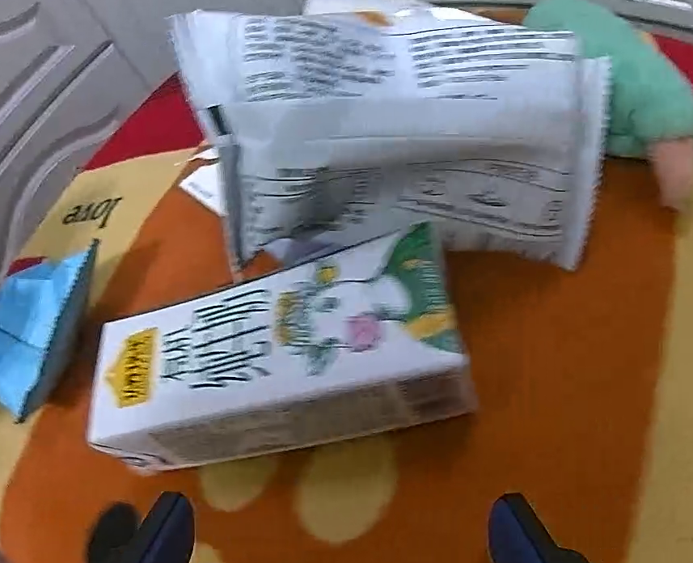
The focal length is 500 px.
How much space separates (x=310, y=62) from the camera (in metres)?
0.126

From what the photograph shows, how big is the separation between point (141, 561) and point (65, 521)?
0.125m

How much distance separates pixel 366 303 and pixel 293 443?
47 mm

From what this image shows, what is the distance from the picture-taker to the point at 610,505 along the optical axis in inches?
4.37

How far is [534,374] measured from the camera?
0.461 ft

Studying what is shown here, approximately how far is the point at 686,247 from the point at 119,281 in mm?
253

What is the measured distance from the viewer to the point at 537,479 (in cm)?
12.2

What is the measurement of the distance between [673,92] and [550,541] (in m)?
0.149

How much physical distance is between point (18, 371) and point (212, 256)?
10.9 centimetres

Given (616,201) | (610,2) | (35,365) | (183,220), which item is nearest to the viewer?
(616,201)

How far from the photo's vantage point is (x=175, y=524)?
92mm

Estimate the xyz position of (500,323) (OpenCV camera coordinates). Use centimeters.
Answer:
(4.9, 1.3, 15.4)

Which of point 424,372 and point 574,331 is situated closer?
point 424,372

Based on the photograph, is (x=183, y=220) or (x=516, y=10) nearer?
(x=183, y=220)

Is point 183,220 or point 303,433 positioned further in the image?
point 183,220

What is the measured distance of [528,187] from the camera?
0.449ft

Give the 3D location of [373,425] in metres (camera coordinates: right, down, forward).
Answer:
(0.008, 0.040, 0.135)

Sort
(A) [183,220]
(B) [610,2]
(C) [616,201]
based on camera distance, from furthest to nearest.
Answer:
1. (B) [610,2]
2. (A) [183,220]
3. (C) [616,201]

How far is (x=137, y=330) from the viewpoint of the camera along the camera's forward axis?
0.151 meters

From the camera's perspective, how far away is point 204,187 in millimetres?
220

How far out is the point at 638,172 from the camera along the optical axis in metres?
0.172

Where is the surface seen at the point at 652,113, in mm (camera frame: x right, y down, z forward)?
(105, -63, 143)

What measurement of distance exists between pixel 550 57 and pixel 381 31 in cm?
5.2
